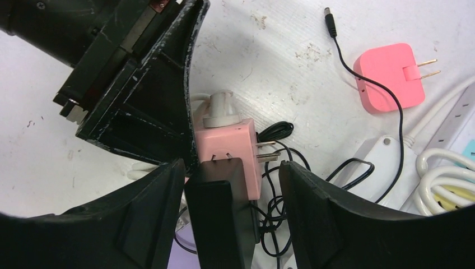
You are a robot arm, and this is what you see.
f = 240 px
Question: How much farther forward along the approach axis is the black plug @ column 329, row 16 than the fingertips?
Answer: 7.0 inches

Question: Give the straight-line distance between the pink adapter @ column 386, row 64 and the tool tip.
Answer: 7.7 inches

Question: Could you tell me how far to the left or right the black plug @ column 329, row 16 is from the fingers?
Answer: 4.0 inches right

